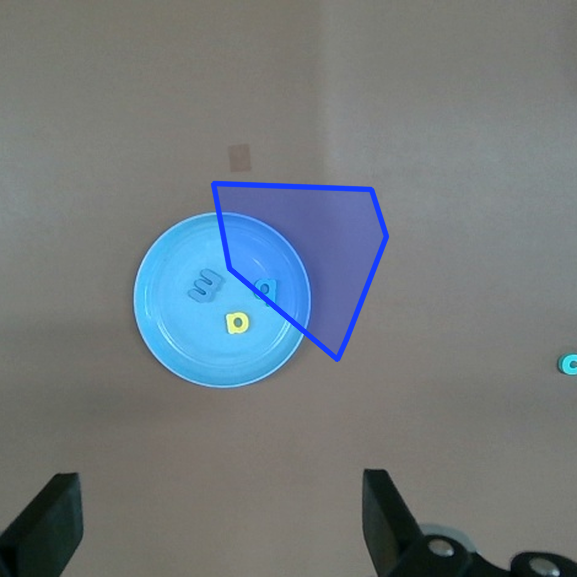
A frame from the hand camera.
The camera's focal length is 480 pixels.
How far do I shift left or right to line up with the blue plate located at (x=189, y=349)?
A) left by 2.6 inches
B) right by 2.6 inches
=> A) left by 2.6 inches
